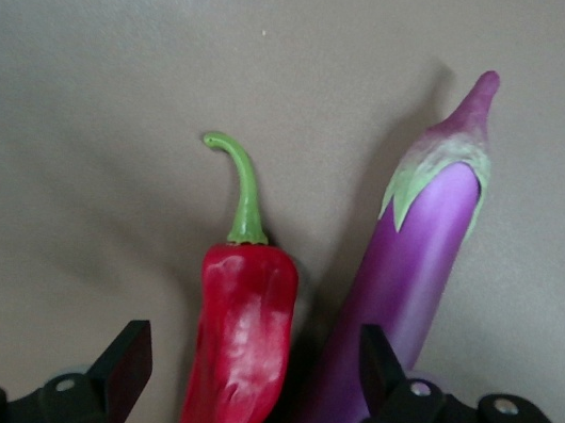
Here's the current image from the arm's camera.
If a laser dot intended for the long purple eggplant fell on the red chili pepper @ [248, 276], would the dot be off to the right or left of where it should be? Left.
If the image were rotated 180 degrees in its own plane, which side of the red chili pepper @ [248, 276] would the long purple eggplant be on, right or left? Left.
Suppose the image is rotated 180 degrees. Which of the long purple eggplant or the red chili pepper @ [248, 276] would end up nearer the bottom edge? The long purple eggplant.
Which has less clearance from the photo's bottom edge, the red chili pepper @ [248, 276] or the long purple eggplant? The red chili pepper.
